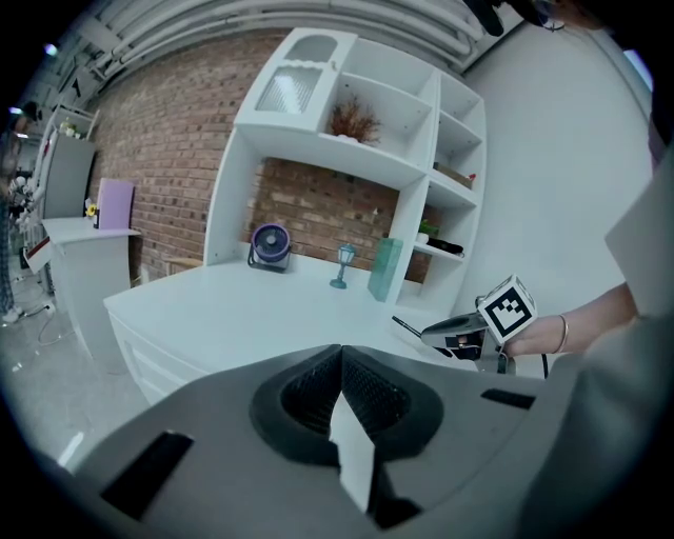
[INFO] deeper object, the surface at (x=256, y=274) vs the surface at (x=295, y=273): the surface at (x=295, y=273)
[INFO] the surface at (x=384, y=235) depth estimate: 82.6 cm
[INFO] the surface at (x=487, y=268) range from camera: 61.6 cm
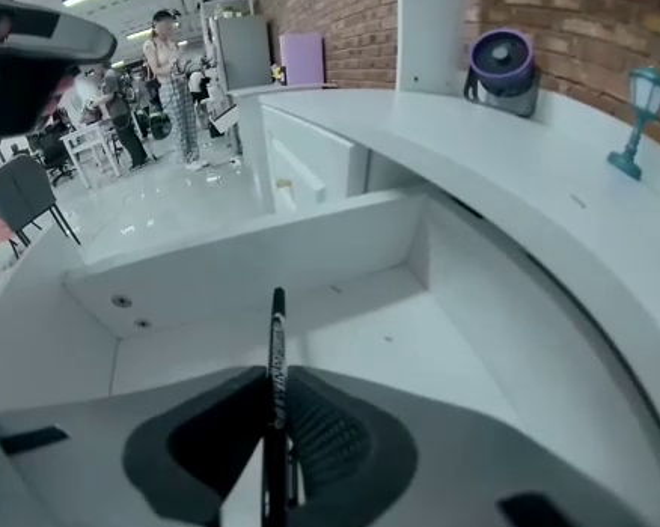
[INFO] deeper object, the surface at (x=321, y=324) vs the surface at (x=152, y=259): the surface at (x=321, y=324)
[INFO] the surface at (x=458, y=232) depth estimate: 16.0 cm
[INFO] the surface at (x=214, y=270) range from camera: 14.2 cm
